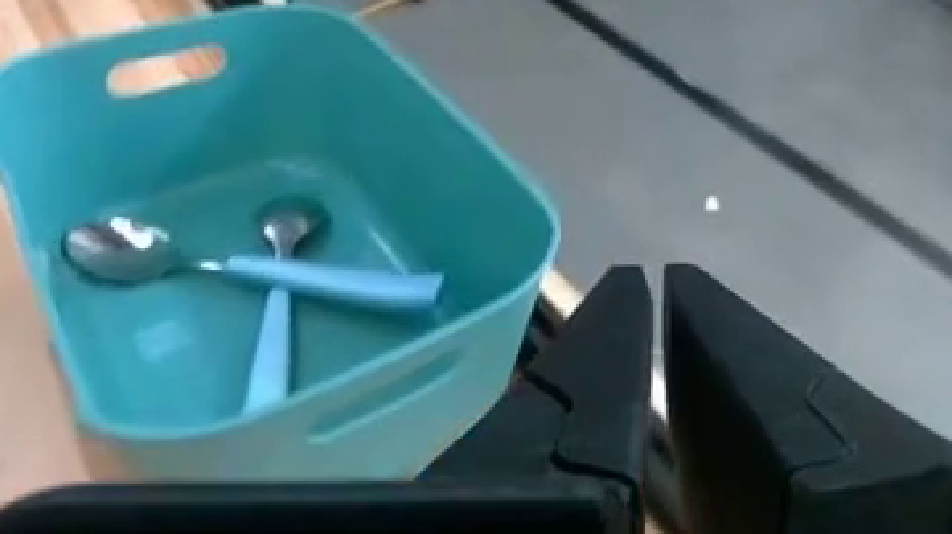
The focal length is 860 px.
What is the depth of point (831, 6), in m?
2.691
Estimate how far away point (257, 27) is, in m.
0.370
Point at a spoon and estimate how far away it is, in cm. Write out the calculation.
Pixel: (122, 249)
Endpoints: (63, 245), (440, 282)
Span in the image = √((440 - 63)² + (282 - 245)²) = 379 px
Actual span ≈ 15.1 cm
Distance = focal length · actual span / span in the image = 860 · 15.1 / 379 = 34.3 cm
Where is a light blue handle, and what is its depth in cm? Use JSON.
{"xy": [358, 286], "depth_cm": 32.6}
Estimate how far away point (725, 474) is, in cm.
7.4
